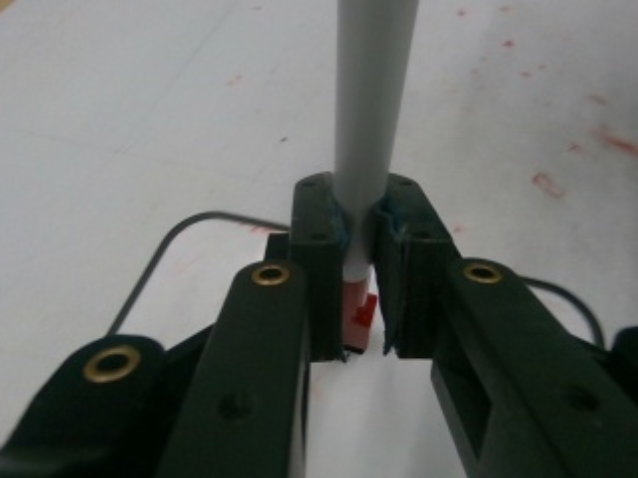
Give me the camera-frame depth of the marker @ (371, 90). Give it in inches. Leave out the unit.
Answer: 2.9
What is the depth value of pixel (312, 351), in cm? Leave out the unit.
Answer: 8.4
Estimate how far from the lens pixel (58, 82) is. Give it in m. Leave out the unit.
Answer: 0.245
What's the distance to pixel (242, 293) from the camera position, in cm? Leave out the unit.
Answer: 7.0
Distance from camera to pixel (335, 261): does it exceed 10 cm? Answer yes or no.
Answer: no
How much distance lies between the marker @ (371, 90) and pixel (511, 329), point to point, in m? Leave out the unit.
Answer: 0.044
